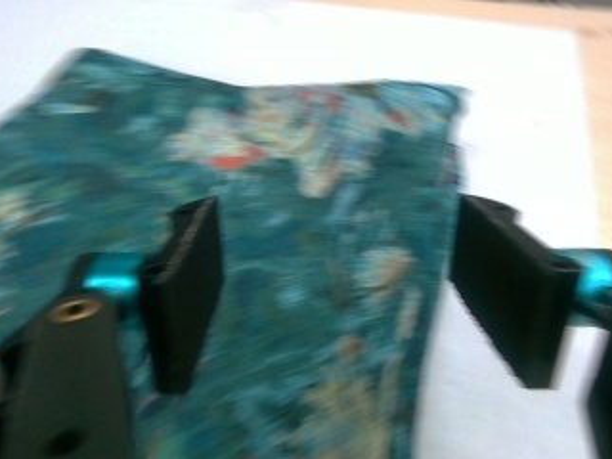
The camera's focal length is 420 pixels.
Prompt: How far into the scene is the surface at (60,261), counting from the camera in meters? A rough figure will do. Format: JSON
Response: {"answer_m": 0.17}

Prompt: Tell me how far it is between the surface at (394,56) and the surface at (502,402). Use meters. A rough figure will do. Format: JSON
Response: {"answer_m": 0.22}

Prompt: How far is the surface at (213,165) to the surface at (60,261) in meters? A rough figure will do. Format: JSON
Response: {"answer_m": 0.08}

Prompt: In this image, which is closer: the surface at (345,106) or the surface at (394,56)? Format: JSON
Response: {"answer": "surface at (345,106)"}

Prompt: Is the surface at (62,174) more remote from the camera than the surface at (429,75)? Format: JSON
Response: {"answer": false}

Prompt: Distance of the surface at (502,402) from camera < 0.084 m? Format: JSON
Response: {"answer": false}

